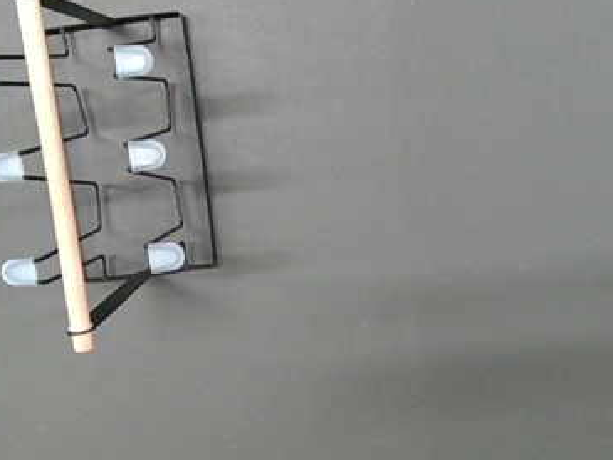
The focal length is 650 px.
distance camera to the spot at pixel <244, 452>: 64.6 centimeters
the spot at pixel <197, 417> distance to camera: 64.2 centimeters
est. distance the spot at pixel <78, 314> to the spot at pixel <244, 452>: 28.9 centimeters
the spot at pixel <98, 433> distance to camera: 64.8 centimeters
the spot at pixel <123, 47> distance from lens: 44.0 centimeters
